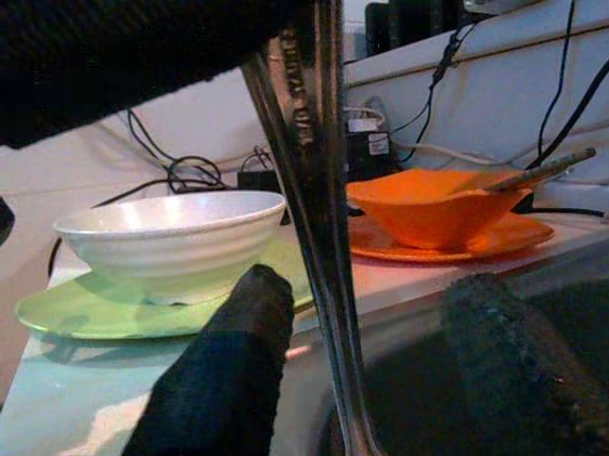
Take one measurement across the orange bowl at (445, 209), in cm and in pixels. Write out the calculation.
Physical size ≈ 13.2 cm
Opposite edges: (358, 207), (508, 211)
Size in pixels = √((508 − 358)² + (211 − 207)²) = 150 px
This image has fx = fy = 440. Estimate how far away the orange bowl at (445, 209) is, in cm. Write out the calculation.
Distance from the camera = focal length × physical size ÷ size in pixels = 440 × 13.2 ÷ 150 = 38.7 cm
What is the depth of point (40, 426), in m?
0.211
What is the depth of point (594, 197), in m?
0.475
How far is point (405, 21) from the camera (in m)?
0.752
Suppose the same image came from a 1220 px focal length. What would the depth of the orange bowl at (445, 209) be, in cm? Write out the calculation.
Distance from the camera = focal length × physical size ÷ size in pixels = 1220 × 13.2 ÷ 150 = 107.4 cm
